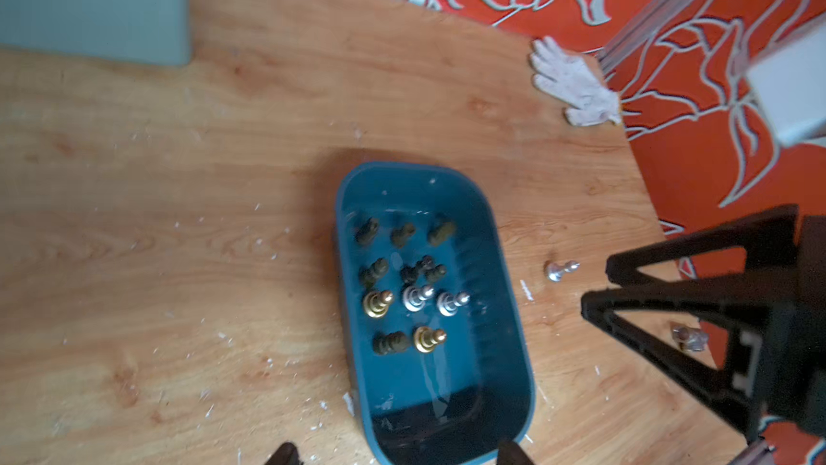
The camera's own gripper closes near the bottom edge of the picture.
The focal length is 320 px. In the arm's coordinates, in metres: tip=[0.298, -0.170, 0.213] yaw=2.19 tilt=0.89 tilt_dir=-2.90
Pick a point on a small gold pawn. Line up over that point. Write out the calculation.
Small gold pawn: pixel (429, 338)
Where the gripper would land: (295, 419)
Gap right in the image ≈ 0.119 m
Gap up in the image ≈ 0.067 m
Image right, in the arm's axes = (cos(yaw), sin(yaw)) = (cos(2.19), sin(2.19)) = (-0.580, 0.814)
Image up, in the arm's axes = (-sin(yaw), cos(yaw)) = (-0.814, -0.580)
Move = gap right · image right + gap up · image up = 0.119 · (-0.580, 0.814) + 0.067 · (-0.814, -0.580) = (-0.124, 0.058) m
New position = tip + move = (0.298, -0.170) + (-0.124, 0.058) = (0.174, -0.112) m
Distance to move = √((-0.124)² + 0.058²) = 0.137 m
Lined up already (within 0.02 m)? 0.137 ≥ 0.02, so no
